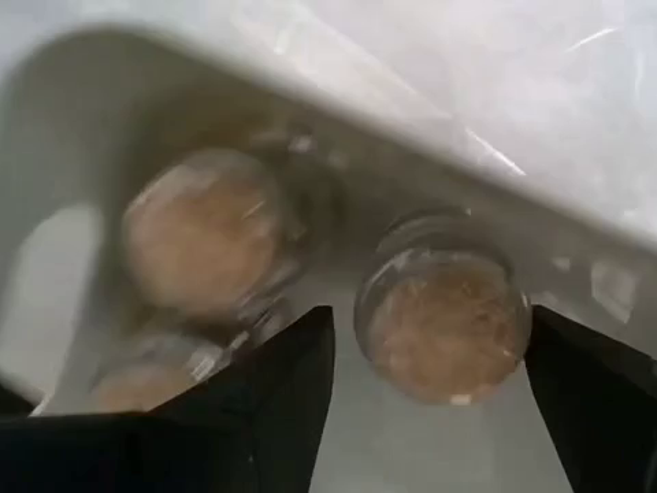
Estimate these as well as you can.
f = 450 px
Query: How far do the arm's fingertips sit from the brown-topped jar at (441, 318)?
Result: The brown-topped jar at (441, 318) is 20 mm away.
